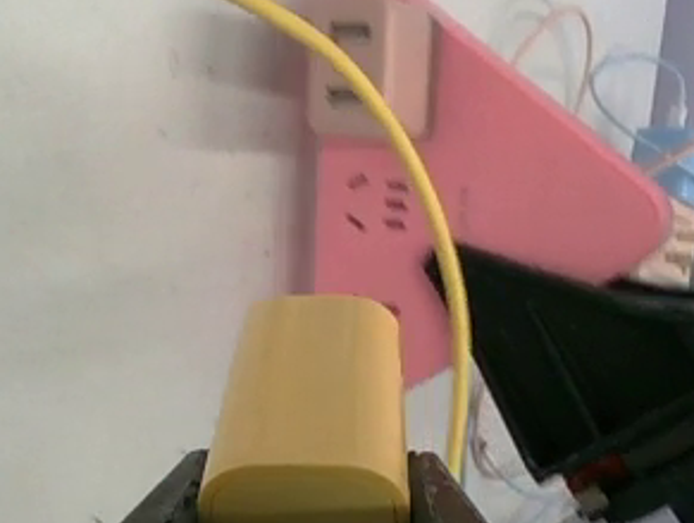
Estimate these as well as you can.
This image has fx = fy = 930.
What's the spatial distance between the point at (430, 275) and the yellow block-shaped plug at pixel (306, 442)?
19.3 cm
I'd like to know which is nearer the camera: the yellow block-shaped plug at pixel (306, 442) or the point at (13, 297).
the yellow block-shaped plug at pixel (306, 442)
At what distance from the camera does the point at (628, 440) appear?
26.7 cm
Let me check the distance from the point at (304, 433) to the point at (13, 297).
15.6 cm
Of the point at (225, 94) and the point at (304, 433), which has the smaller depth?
the point at (304, 433)
